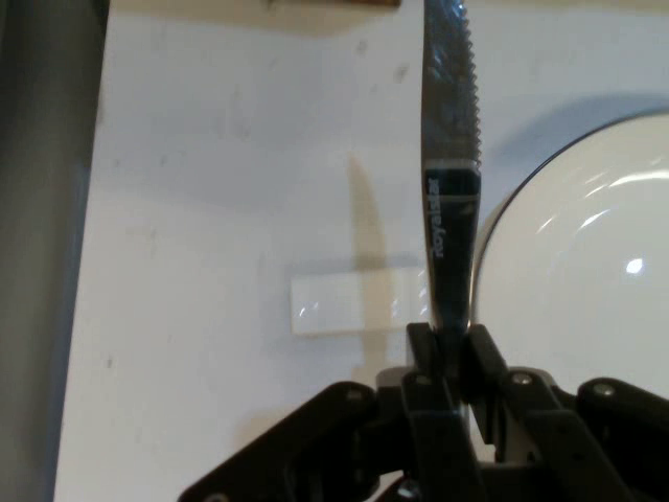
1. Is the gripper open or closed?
The gripper is closed around the item it's holding.
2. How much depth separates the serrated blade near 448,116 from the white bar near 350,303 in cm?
17.6 centimeters.
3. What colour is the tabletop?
White
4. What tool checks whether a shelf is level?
A spirit level
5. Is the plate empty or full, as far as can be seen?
It looks empty
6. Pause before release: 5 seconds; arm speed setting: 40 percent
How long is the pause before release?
The pause before release is 5 seconds.
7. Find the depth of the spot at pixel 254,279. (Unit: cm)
35.6 centimeters.
